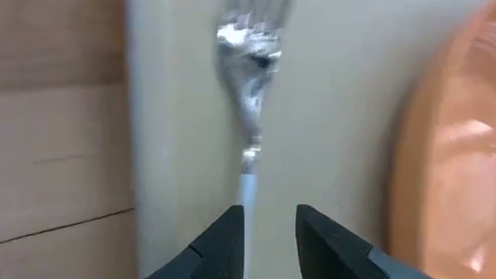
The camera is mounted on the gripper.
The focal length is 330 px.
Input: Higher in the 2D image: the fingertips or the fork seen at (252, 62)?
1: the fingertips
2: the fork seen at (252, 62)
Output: 2
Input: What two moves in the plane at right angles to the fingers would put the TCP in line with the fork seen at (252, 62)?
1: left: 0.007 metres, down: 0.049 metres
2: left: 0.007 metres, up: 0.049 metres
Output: 2
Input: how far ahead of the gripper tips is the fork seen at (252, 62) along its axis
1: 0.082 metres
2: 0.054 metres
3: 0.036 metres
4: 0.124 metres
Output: 3
